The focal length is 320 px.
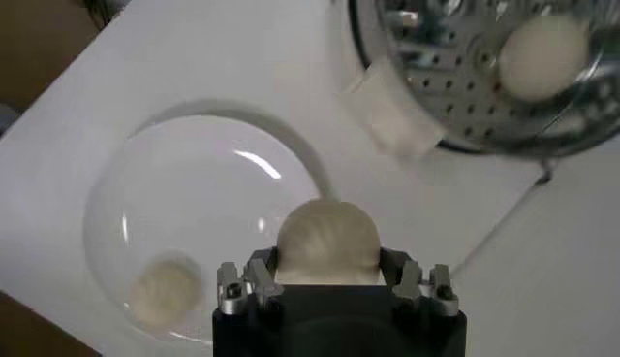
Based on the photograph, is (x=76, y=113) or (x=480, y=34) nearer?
(x=480, y=34)

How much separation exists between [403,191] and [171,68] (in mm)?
370

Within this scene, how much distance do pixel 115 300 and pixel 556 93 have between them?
1.928 ft

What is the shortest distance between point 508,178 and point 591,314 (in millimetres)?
306

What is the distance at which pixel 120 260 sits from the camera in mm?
438

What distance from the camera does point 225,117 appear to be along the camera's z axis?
16.91 inches

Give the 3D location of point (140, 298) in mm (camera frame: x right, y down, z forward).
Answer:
(-238, 163, 435)

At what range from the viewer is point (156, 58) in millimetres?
406

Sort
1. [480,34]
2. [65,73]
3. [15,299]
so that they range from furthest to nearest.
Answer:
1. [15,299]
2. [65,73]
3. [480,34]

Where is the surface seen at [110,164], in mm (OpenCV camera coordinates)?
(-268, -20, 416)

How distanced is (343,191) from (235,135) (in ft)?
0.573

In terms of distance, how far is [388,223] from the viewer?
49.5cm

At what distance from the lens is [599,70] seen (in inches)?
12.01

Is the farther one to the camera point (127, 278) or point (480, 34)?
point (127, 278)

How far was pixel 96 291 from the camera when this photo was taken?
0.442 metres

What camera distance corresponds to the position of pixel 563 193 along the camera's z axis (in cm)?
51.1

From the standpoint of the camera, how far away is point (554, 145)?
0.296 m

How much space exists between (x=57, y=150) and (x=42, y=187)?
53 millimetres

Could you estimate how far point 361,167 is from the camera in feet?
1.551

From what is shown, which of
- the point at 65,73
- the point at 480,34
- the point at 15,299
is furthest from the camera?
the point at 15,299

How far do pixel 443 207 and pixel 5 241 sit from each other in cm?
61.8

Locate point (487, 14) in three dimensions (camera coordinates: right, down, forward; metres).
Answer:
(0.170, -0.162, 0.307)
